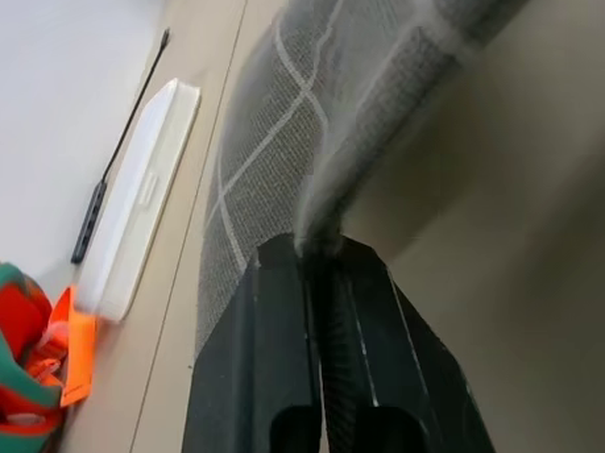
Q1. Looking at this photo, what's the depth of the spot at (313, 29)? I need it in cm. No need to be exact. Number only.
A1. 12

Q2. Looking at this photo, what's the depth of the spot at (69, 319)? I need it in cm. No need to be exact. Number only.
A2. 42

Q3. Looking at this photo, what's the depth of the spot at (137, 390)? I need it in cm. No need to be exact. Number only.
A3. 29

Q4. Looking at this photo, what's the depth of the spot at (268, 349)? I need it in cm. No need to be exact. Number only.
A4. 6

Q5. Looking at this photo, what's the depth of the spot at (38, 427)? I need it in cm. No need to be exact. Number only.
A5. 35

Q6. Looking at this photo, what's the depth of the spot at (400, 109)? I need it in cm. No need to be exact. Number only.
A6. 7

